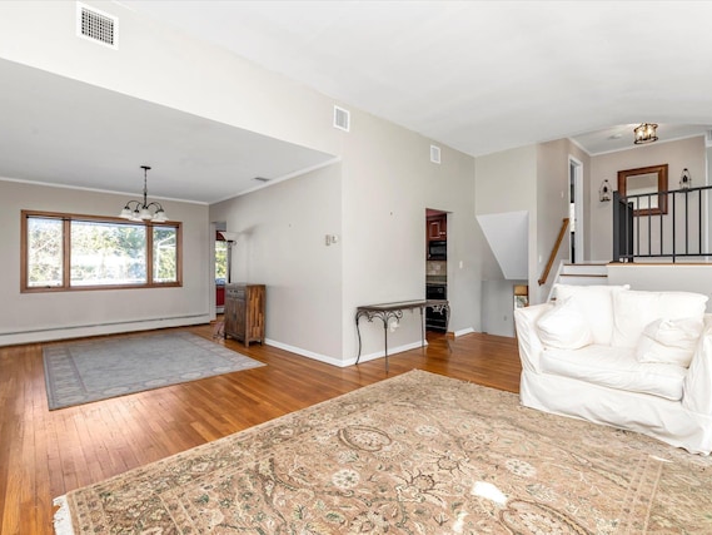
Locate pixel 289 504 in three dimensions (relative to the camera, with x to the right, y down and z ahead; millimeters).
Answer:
(-341, 1212, 1831)

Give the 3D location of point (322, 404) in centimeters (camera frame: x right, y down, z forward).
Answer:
(-30, 122, 319)

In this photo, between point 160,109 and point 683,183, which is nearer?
point 160,109

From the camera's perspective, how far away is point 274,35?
3.07 metres

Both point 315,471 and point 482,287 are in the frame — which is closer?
point 315,471

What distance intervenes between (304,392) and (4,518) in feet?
7.09

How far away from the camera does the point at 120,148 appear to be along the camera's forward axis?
4.08 m

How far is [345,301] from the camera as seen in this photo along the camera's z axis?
4452 millimetres

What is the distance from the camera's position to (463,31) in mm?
3000

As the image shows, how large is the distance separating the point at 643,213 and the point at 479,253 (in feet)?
11.0

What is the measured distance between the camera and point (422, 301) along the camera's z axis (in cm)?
514

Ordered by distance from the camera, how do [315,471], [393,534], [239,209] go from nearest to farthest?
[393,534], [315,471], [239,209]

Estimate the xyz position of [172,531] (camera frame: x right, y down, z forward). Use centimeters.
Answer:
(-85, 121, 163)

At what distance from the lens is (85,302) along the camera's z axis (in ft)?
20.3

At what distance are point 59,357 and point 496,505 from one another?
18.2ft

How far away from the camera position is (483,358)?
15.8 ft

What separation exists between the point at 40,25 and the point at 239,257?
4.33m

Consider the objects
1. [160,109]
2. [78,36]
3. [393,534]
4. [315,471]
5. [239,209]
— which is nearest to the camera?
[393,534]

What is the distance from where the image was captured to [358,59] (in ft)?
11.2

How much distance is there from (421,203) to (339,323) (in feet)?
7.58

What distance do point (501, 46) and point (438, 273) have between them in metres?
3.92

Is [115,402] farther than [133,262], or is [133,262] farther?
[133,262]

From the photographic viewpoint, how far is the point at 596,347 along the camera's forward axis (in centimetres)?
320
